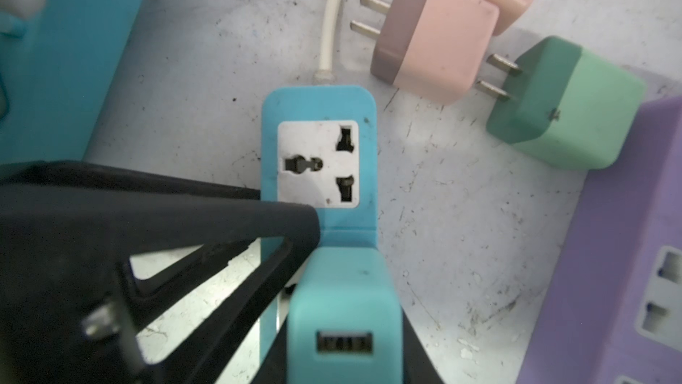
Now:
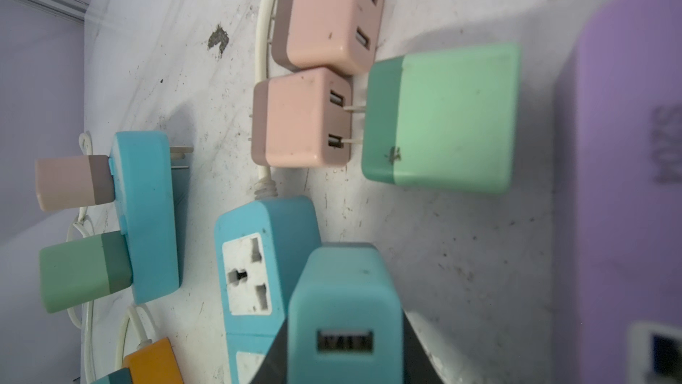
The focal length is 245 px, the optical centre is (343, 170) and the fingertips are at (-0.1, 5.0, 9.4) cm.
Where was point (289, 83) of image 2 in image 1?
out of view
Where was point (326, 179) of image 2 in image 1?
[416, 109]
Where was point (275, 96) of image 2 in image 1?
out of view
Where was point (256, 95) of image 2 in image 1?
out of view
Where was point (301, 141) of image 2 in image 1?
[459, 62]
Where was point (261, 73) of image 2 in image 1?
out of view
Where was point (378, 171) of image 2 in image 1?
[532, 122]
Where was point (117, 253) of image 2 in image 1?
out of view
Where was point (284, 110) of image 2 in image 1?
[447, 20]
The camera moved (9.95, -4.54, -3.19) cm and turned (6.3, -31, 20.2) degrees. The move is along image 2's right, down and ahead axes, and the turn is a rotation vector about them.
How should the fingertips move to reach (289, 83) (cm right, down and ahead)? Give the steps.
In image 1: out of view, so can't triangulate
Estimated depth ≈ 11.0 cm
Right of the camera ≈ -2.4 cm
Down from the camera ≈ -3.7 cm
Offset = (right, down, depth) - fingertips = (-2.4, -3.7, 11.0) - (-0.1, 5.0, 9.4) = (-2.3, -8.7, 1.6) cm
Would closing now pinch that exact spot? no
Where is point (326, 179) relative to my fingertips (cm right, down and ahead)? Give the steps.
In image 1: (416, 109)
Lens distortion: small
Without the rotation = (416, 109) rotated by (-6.3, 31, -20.2) degrees = (565, 64)
Shift in x = 565 - 326 = 239 px
Pixels from centre = 565 - 343 = 222 px
Depth = (focal length × move right - pixels from centre × move ahead) / shift = (245 × 9.95 - 222 × (-3.19)) / 239 = (2437.75 - (-708.18)) / 239 = 3145.93 / 239 = 13.2 cm
Right of the camera = (x - centre x) × depth / focal length = (326 - 343) × 13.2 / 245 = -0.9 cm
Down from the camera = (y - centre y) × depth / focal length = (179 - 170) × 13.2 / 245 = 0.5 cm
Offset = (right, down, depth) - fingertips = (-0.9, 0.5, 13.2) - (-0.1, 5.0, 9.4) = (-0.8, -4.5, 3.8) cm
Would closing now pinch that exact spot? no
